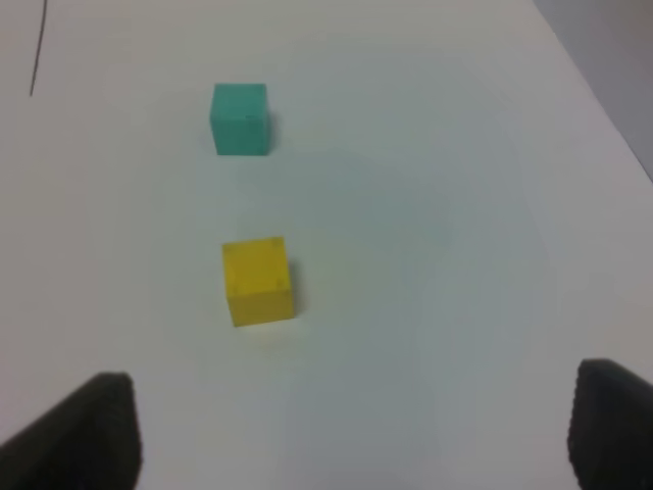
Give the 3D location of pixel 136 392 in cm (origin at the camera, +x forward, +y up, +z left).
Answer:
(37.3, -8.6, 11.3)

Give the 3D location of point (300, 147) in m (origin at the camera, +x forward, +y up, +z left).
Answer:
(0.503, 0.083, 0.020)

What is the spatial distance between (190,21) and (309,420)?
0.43 meters

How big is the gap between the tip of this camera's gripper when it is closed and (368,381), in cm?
26.0

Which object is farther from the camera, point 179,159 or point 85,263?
point 179,159

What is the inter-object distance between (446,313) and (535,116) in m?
0.21

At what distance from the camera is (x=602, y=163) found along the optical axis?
481 mm

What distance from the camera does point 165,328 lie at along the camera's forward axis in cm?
40.0

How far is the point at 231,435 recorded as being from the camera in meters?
0.35

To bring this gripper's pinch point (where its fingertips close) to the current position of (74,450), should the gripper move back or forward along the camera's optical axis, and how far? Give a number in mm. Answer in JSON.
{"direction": "back", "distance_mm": 25}

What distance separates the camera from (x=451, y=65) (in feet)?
1.85

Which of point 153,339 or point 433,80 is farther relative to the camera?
point 433,80

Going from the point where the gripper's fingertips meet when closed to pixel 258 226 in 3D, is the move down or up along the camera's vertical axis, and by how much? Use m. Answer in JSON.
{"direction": "up", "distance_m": 0.047}

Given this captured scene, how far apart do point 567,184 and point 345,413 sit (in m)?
0.25

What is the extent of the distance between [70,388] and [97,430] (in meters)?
0.30

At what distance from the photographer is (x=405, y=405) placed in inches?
14.32

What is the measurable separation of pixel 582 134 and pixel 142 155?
0.36m

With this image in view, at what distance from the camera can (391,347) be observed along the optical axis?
0.39 meters

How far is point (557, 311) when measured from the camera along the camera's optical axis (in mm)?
401

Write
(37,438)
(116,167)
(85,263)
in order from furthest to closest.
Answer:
(116,167) > (85,263) > (37,438)

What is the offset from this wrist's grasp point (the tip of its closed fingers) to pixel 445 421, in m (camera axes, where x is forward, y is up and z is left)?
(0.238, -0.069, -0.065)

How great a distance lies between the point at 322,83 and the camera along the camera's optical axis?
1.817ft

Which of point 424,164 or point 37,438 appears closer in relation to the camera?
point 37,438

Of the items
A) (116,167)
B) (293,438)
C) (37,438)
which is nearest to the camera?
(37,438)

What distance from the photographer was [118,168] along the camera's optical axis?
1.605ft

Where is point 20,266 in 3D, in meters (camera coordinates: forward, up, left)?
(0.433, -0.013, 0.212)

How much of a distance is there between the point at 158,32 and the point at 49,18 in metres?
0.12
